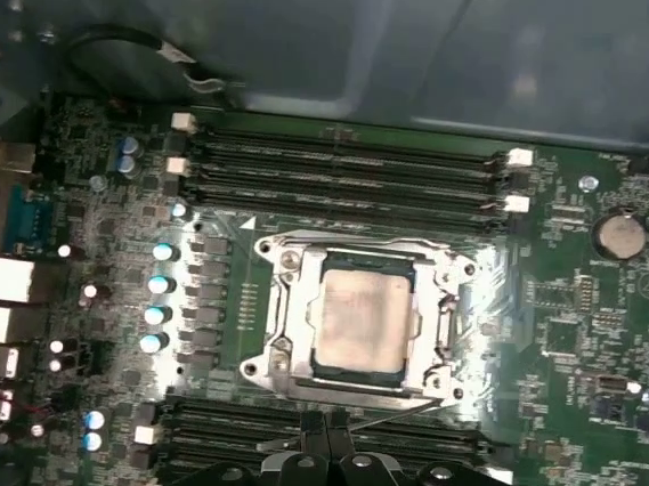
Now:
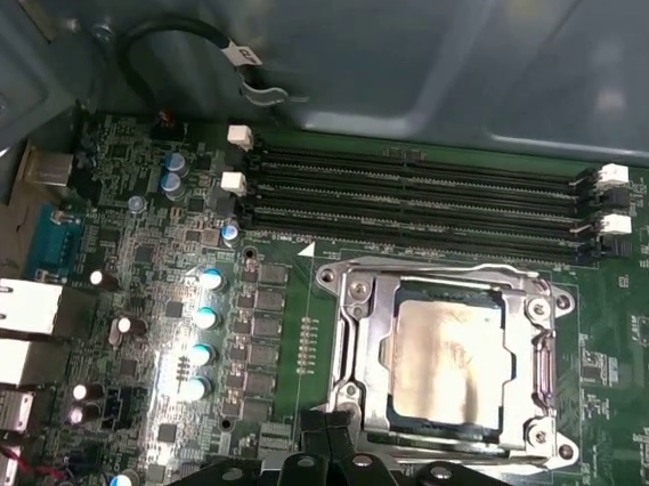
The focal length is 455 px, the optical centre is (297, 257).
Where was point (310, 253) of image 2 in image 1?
[251, 226]
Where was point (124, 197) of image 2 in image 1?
[87, 176]
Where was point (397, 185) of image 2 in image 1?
[329, 165]
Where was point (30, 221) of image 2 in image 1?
[3, 203]
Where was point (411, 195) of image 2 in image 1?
[341, 174]
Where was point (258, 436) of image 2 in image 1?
[207, 380]
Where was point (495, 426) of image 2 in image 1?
[400, 373]
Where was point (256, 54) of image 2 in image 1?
[188, 54]
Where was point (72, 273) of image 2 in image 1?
[46, 244]
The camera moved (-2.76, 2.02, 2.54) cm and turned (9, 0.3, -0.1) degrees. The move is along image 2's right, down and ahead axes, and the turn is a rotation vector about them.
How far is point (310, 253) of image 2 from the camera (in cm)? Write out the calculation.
Match in image 1: (251, 226)
Lens distortion: small
With the camera's turn undone = (251, 226) rotated by (-9, -0.3, 0.1) degrees = (249, 298)
Parallax in x = 249 - 310 = -61 px
Pixels from centre = 249 - 297 = -48 px
Depth = (focal length * move right - pixels from centre * move ahead) / parallax = (455 * (-2.76) - (-48) * 2.54) / (-61) = (-1255.8 - (-121.92)) / (-61) = -1133.88 / (-61) = 18.6 cm
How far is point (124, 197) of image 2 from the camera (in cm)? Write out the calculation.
Match in image 1: (87, 176)
Lens distortion: small
With the camera's turn undone = (87, 176) rotated by (-9, -0.3, 0.1) degrees = (87, 248)
Parallax in y = 248 - 197 = 51 px
Pixels from centre = 248 - 257 = -9 px
Depth = (focal length * move down - pixels from centre * move ahead) / parallax = (455 * 2.02 - (-9) * 2.54) / 51 = (919.1 - (-22.86)) / 51 = 941.96 / 51 = 18.5 cm
